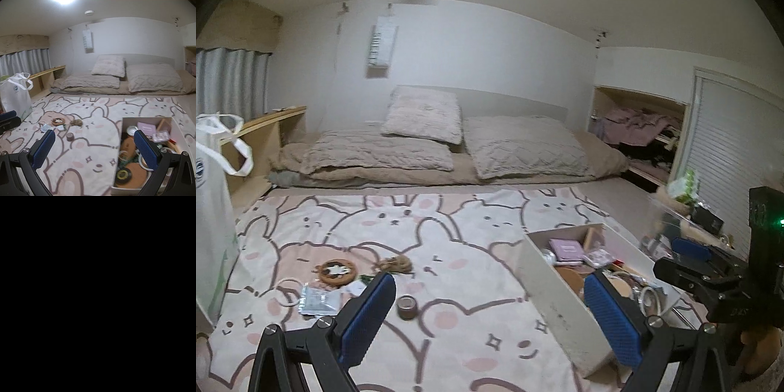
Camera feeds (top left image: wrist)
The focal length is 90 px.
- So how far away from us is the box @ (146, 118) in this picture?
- I'd say 37.5 centimetres.
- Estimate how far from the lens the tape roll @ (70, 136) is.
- 43.2 centimetres or so.
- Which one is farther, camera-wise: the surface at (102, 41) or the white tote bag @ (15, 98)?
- It would be the surface at (102, 41).
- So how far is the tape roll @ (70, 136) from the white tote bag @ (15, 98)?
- I'd say 49.5 centimetres.
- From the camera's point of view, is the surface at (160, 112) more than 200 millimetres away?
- Yes
